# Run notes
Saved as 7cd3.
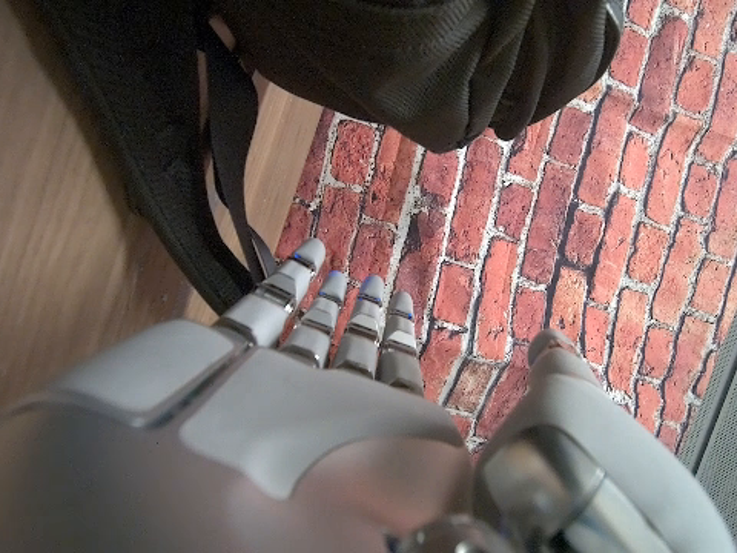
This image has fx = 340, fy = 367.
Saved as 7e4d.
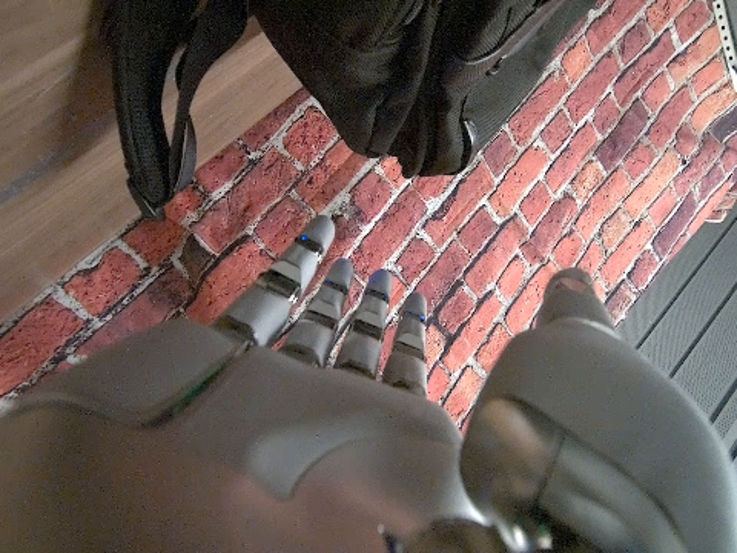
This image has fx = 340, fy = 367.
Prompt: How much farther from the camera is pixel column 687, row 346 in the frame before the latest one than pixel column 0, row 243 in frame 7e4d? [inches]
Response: 9.4in

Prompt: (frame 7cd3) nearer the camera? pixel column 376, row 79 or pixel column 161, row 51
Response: pixel column 376, row 79

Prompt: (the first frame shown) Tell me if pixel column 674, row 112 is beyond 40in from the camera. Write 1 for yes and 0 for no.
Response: 0

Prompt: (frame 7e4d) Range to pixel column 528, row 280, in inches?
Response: 29.2in

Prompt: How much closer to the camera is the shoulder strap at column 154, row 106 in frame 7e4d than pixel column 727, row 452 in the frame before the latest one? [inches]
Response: 31.3in

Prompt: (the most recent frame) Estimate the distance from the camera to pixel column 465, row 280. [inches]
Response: 27.4in

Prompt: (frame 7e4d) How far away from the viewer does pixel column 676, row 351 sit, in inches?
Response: 54.8in

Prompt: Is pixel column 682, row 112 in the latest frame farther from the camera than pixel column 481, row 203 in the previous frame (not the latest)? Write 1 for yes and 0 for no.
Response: 1

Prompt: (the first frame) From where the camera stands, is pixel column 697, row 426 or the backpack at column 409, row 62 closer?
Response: the backpack at column 409, row 62

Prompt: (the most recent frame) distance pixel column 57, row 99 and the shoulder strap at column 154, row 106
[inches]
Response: 2.0in

